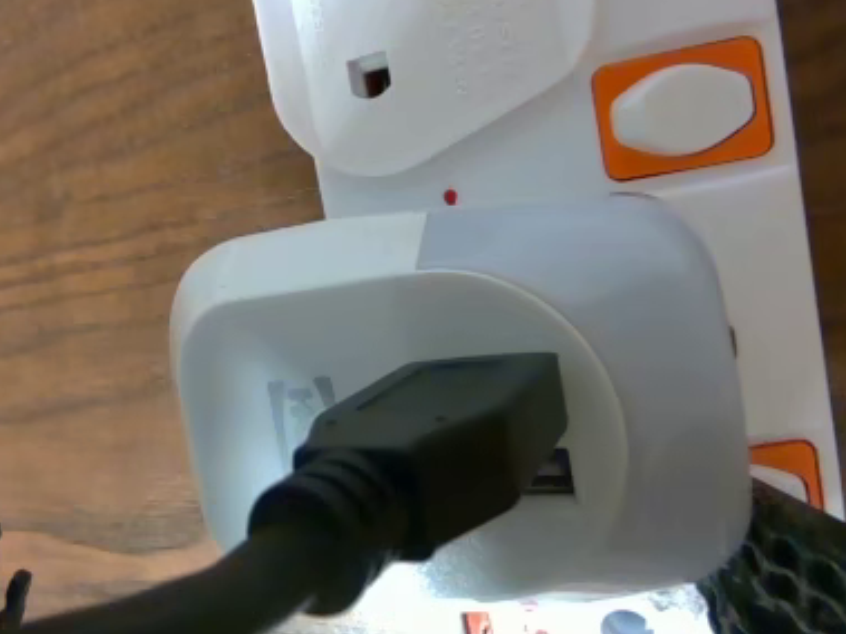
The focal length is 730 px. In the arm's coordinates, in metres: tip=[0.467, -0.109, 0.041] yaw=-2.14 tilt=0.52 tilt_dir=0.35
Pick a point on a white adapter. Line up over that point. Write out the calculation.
White adapter: at (320, 302)
Where the gripper would land: (427, 445)
Error right in the image ~ 0.005 m, ignoring height (the point only appears left of the landing spot because of the viewpoint)
Error up in the image ~ 0.035 m
Image right, in the arm's axes = (cos(yaw), sin(yaw)) = (cos(-2.14), sin(-2.14)) = (-0.539, -0.842)
Image up, in the arm's axes = (-sin(yaw), cos(yaw)) = (0.842, -0.539)
Move = error right * image right + error up * image up = 0.005 * (-0.539, -0.842) + 0.035 * (0.842, -0.539) = (0.027, -0.023) m
New position = tip + move = (0.467, -0.109) + (0.027, -0.023) = (0.494, -0.132) m
Length of the move = sqrt(0.027**2 + (-0.023)**2) = 0.035 m
Lined up before moving (within 0.02 m)? 0.035 >= 0.02, so no
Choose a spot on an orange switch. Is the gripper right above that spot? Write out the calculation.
Orange switch: at (728, 56)
Where the gripper would land: (427, 445)
Error right in the image ~ 0.045 m
Error up in the image ~ 0.065 m
Image right, in the arm's axes = (cos(yaw), sin(yaw)) = (cos(-2.14), sin(-2.14)) = (-0.539, -0.842)
Image up, in the arm's axes = (-sin(yaw), cos(yaw)) = (0.842, -0.539)
Move = error right * image right + error up * image up = 0.045 * (-0.539, -0.842) + 0.065 * (0.842, -0.539) = (0.030, -0.073) m
New position = tip + move = (0.467, -0.109) + (0.030, -0.073) = (0.497, -0.182) m
Length of the move = sqrt(0.030**2 + (-0.073)**2) = 0.079 m
Lined up (within 0.02 m)? 0.079 >= 0.02, so no
